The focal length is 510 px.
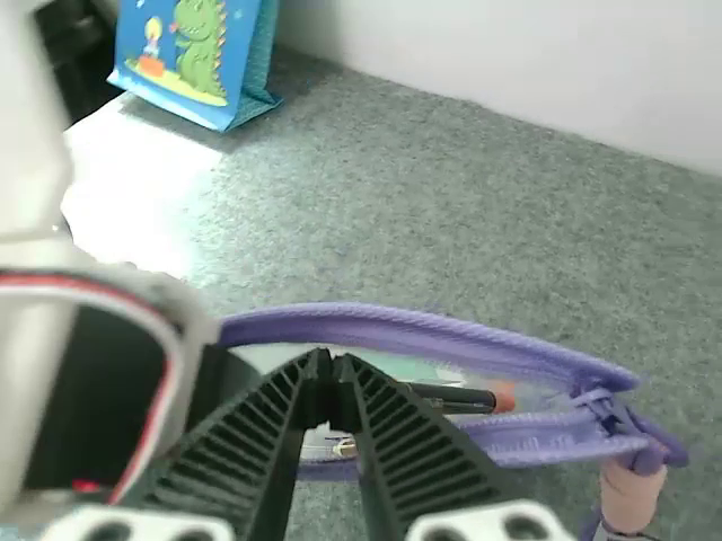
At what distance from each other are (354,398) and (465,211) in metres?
0.301

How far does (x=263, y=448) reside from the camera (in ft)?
0.307

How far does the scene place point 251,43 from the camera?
470mm

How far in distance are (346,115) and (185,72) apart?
0.168 meters

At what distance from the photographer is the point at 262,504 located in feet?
0.269

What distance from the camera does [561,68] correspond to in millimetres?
431

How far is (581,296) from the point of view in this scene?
0.340 m

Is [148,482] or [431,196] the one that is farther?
[431,196]

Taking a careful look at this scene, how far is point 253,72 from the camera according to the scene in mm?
493

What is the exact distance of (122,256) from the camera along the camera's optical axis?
1.336ft

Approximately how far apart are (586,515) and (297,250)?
25.3cm

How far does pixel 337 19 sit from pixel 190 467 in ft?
1.769

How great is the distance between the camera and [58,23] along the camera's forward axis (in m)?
0.682

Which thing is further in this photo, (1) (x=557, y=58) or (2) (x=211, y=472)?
(1) (x=557, y=58)

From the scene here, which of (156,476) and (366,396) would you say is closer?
(156,476)

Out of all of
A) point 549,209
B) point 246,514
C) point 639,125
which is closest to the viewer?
point 246,514

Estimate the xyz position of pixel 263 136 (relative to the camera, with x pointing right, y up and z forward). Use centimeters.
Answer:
(-9.9, 12.3, 46.7)

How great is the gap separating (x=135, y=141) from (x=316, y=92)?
17.8 cm

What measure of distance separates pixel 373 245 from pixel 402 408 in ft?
0.935

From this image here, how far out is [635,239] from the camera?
35.9 cm

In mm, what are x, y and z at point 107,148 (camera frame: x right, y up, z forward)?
(-251, 117, 486)

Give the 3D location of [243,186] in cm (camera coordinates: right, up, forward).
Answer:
(-11.0, 7.2, 43.5)

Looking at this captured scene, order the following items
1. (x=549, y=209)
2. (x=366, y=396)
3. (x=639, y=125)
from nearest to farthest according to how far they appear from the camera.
1. (x=366, y=396)
2. (x=549, y=209)
3. (x=639, y=125)
